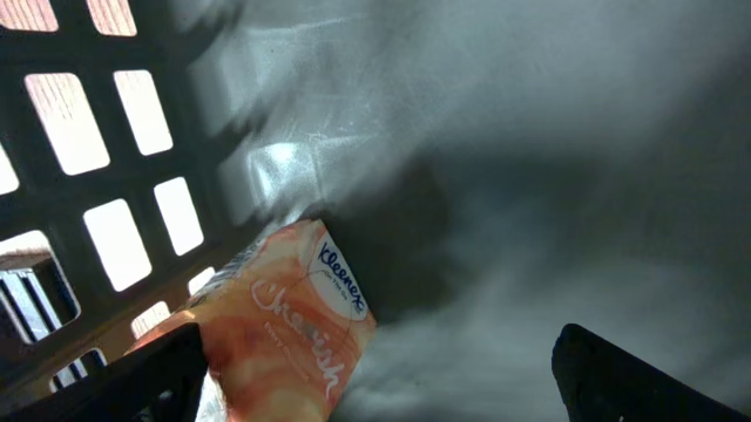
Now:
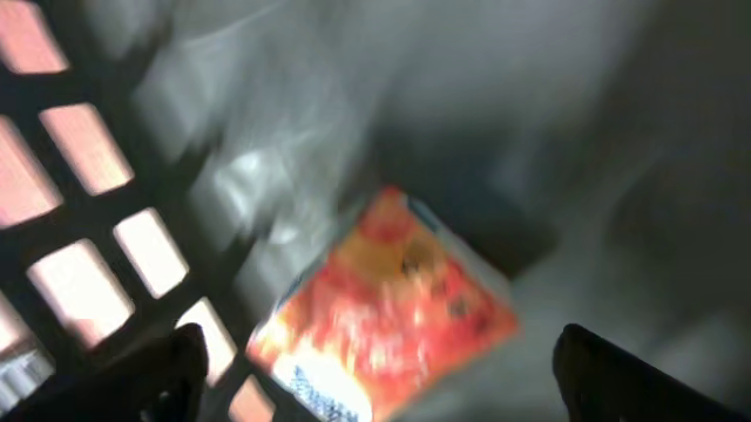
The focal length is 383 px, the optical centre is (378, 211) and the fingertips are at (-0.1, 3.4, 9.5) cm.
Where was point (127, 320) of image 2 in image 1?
[149, 275]
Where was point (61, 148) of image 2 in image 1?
[118, 109]
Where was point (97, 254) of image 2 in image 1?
[131, 215]
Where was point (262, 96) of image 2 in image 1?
[310, 96]
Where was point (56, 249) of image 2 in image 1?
[99, 204]
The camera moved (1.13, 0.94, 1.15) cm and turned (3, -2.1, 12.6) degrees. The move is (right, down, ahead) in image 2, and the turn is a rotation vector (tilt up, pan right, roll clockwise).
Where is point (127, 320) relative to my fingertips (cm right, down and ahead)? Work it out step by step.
Match in image 1: (149, 275)
Lens distortion: small
With the camera's turn undone = (149, 275) rotated by (-3, 2.1, -12.6) degrees = (186, 341)
Shift in x = 186 - 127 = 59 px
Pixels from centre = 186 - 378 = -192 px
Depth = (focal length * move right - pixels from centre * move ahead) / shift = (383 * 1.13 - (-192) * 1.15) / 59 = (432.79 - (-220.8)) / 59 = 653.59 / 59 = 11.1 cm
Right of the camera = (x - centre x) * depth / focal length = (127 - 378) * 11.1 / 383 = -7.3 cm
Down from the camera = (y - centre y) * depth / focal length = (320 - 211) * 11.1 / 383 = 3.2 cm
From the fingertips = (right, down, depth) - fingertips = (-7.3, 3.2, 11.1) - (-0.1, 3.4, 9.5) = (-7.2, -0.2, 1.6) cm
Between the fingers? no
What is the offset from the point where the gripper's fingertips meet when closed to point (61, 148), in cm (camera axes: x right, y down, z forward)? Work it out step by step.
Match in image 1: (118, 109)
Lens distortion: small
With the camera's turn undone = (118, 109) rotated by (-3, 2.1, -12.6) degrees = (127, 188)
Shift in x = 127 - 61 = 66 px
Pixels from centre = 127 - 378 = -251 px
Depth = (focal length * move right - pixels from centre * move ahead) / shift = (383 * 1.13 - (-251) * 1.15) / 66 = (432.79 - (-288.65)) / 66 = 721.44 / 66 = 10.9 cm
Right of the camera ~ -9.2 cm
Down from the camera ~ -1.8 cm
From the fingertips = (right, down, depth) - fingertips = (-9.2, -1.8, 10.9) - (-0.1, 3.4, 9.5) = (-9.1, -5.2, 1.4) cm
Between the fingers? no
